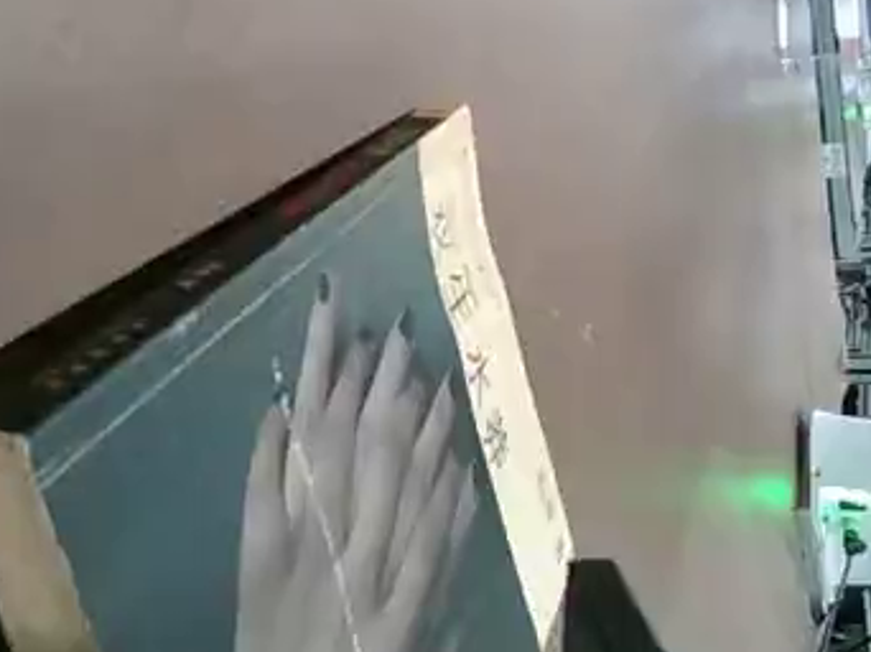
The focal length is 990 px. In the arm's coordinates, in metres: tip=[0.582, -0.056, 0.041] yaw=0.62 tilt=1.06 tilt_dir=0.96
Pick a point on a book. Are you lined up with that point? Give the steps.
Book: at (309, 518)
Where the gripper would land if lowered straight down: (227, 568)
Offset right in the image: about 0.029 m
Offset up in the image: about 0.006 m
Image right, in the arm's axes = (cos(yaw), sin(yaw)) = (cos(0.62), sin(0.62)) = (0.814, 0.581)
Image up, in the arm's axes = (-sin(yaw), cos(yaw)) = (-0.581, 0.814)
Move = offset right * image right + offset up * image up = 0.029 * (0.814, 0.581) + 0.006 * (-0.581, 0.814) = (0.020, 0.022) m
Target = tip + move = (0.582, -0.056) + (0.020, 0.022) = (0.602, -0.034) m
Length of the move = sqrt(0.020^2 + 0.022^2) = 0.030 m
Lined up (within 0.02 m)? 0.030 >= 0.02, so no
